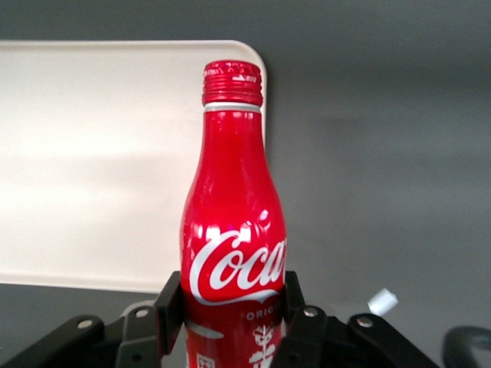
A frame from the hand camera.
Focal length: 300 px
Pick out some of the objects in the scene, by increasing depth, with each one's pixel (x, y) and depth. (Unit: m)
1. white tray: [100, 142], 0.310 m
2. small white object: [384, 300], 0.320 m

